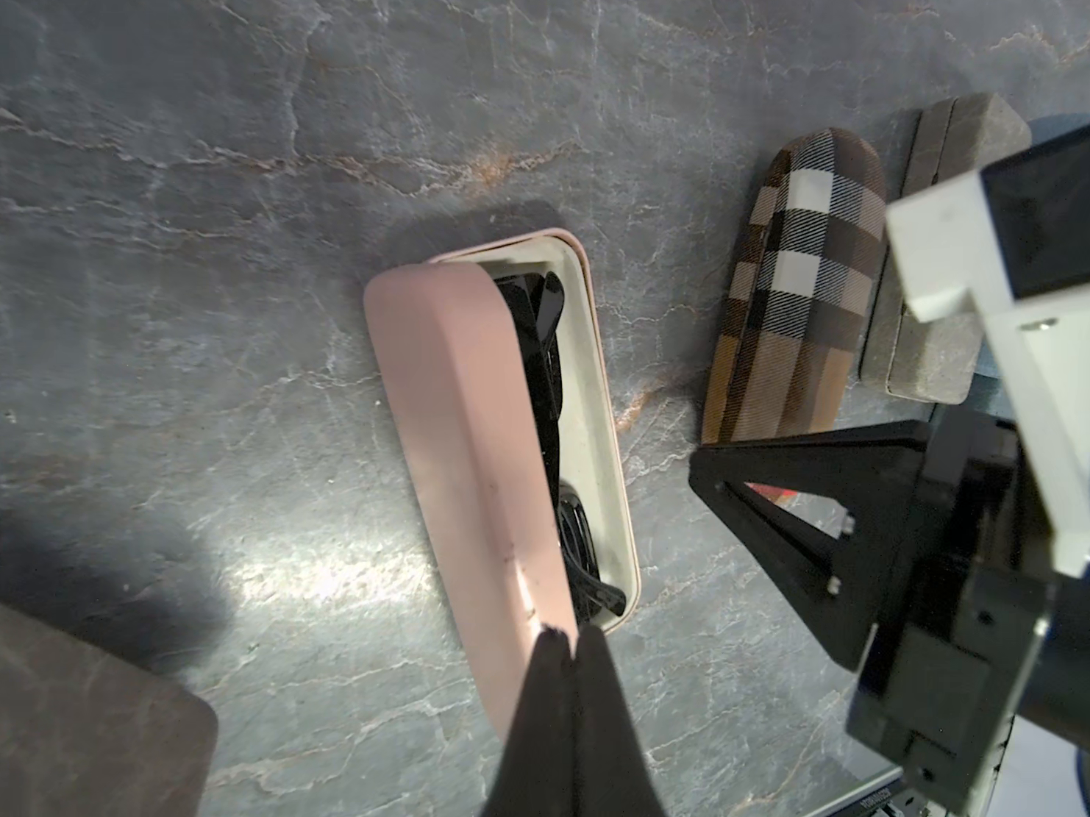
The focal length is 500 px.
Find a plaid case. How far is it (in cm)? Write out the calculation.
Location: (812, 239)
Edges: (732, 277), (868, 307)
Apparent span = sqrt((868 - 732)^2 + (307 - 277)^2) = 139 px
Real span: about 6.3 cm
Depth = focal length * real span / apparent span = 500 * 6.3 / 139 = 22.7 cm
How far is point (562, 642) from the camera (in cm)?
8.9
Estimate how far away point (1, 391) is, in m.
0.13
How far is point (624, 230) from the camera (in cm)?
20.7
